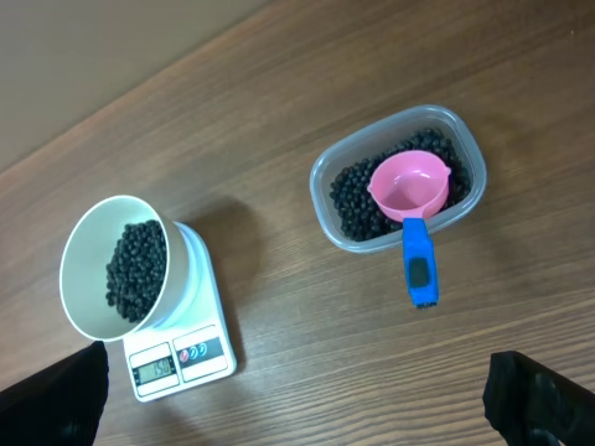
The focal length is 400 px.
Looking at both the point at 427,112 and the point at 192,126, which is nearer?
the point at 427,112

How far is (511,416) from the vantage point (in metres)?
0.088

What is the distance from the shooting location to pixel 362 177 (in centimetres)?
43.3

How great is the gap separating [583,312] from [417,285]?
6.73 inches

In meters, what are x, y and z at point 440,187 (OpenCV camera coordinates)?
(0.138, -0.034, 0.385)

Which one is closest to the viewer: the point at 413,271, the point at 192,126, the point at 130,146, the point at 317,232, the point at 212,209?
the point at 413,271

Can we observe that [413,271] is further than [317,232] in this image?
No

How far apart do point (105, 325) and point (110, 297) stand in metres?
0.044

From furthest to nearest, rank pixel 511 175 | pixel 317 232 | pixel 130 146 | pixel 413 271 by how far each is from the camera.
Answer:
pixel 130 146 > pixel 317 232 > pixel 511 175 > pixel 413 271

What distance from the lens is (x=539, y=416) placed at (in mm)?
78

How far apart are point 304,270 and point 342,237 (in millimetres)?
98

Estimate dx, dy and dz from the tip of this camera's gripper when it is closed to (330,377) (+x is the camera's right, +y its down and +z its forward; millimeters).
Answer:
(35, 135, 347)

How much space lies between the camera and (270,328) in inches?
18.91

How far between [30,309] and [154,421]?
12.00 inches

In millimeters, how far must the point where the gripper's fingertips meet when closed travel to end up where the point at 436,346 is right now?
353

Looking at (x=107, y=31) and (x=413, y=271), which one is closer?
(x=413, y=271)

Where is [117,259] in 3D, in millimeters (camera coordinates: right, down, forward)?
(-232, 47, 521)

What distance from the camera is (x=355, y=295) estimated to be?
44.9cm

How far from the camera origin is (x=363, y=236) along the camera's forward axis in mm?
413

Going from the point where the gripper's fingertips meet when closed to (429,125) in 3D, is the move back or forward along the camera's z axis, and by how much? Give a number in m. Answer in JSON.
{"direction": "forward", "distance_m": 0.303}

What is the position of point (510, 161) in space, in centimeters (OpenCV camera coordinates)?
(22.1, -6.4, 41.2)

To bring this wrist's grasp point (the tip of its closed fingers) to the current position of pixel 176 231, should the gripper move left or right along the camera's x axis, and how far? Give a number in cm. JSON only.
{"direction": "left", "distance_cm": 14.2}

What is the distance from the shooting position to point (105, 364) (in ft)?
0.316

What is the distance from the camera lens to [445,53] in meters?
0.462

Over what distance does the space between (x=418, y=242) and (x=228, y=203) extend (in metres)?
0.278

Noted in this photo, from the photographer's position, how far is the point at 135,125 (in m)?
0.639

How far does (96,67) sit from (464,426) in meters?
0.672
